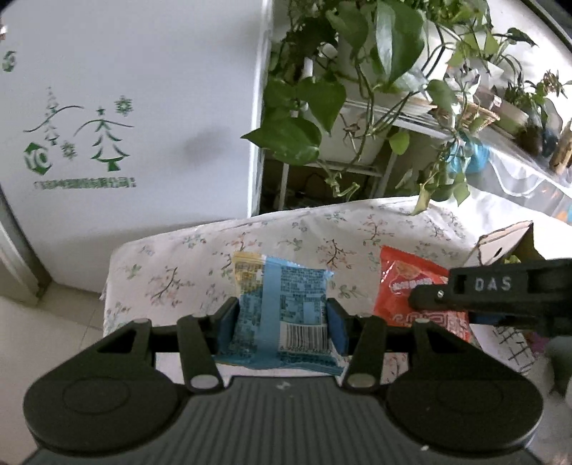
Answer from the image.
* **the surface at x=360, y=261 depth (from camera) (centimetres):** 31.3
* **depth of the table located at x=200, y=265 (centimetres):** 28.6
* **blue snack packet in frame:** yes
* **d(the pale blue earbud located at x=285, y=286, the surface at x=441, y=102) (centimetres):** not in view
